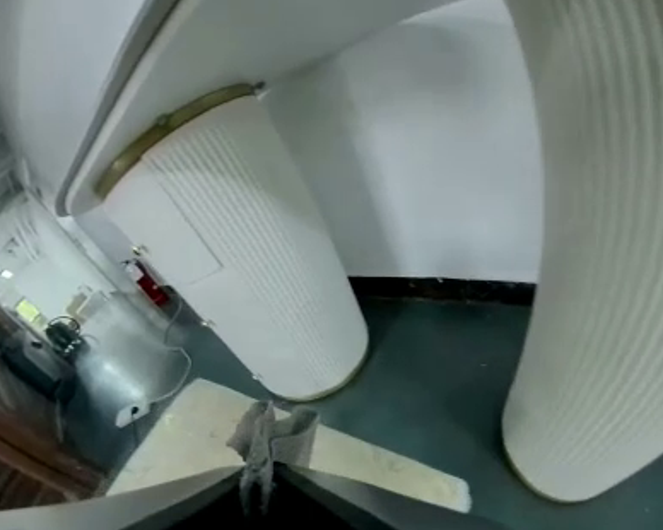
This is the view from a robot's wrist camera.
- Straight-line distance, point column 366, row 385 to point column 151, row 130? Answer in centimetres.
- 75.3 centimetres
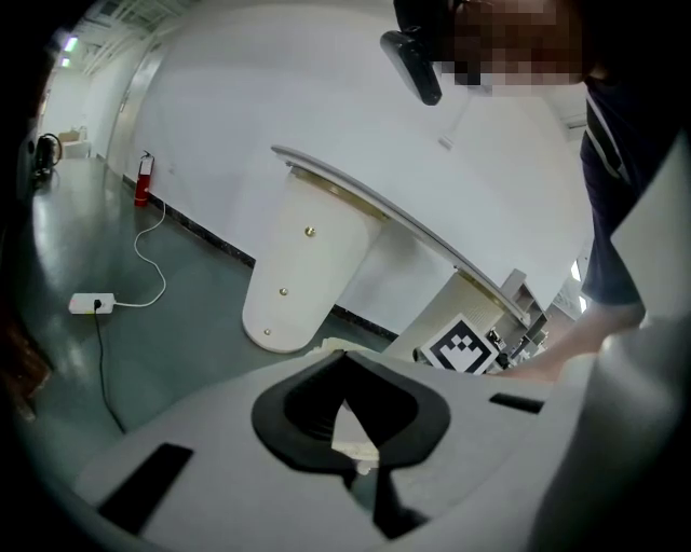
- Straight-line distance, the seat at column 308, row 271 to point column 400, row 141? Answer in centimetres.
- 81.4 centimetres
